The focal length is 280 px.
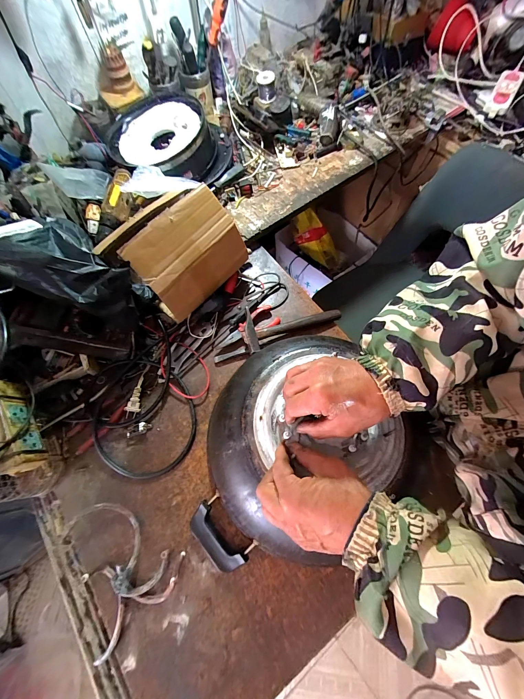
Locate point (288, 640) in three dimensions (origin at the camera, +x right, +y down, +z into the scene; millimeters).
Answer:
(36, 398, 377)

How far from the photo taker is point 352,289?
1048 millimetres

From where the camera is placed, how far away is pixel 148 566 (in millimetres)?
417

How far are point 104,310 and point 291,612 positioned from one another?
0.526m

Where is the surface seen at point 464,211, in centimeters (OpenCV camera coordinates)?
(66.3, -45.3, 90.2)

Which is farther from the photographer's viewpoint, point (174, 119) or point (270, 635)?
point (174, 119)

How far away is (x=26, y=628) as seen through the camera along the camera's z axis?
3.262 ft

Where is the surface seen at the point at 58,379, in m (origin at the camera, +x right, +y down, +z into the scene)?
(-0.374, 0.056, 0.508)

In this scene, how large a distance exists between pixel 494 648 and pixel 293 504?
0.519 feet

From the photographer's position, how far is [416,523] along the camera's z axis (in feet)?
0.748

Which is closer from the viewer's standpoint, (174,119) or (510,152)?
(174,119)

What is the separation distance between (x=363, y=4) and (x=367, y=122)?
343mm

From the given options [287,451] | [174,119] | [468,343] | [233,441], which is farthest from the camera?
[174,119]

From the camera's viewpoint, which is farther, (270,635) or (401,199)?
(401,199)

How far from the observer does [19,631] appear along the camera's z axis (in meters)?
1.010

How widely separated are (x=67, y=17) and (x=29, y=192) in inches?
16.49

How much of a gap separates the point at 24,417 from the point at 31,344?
14.4 centimetres

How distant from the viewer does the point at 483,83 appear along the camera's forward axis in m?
0.853

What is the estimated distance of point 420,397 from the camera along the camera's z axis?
0.268 m

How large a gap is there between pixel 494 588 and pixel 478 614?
0.85 inches

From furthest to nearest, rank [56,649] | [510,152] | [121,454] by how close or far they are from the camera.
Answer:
[56,649], [510,152], [121,454]

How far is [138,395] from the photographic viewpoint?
50.4cm

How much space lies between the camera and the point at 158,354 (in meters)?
0.549
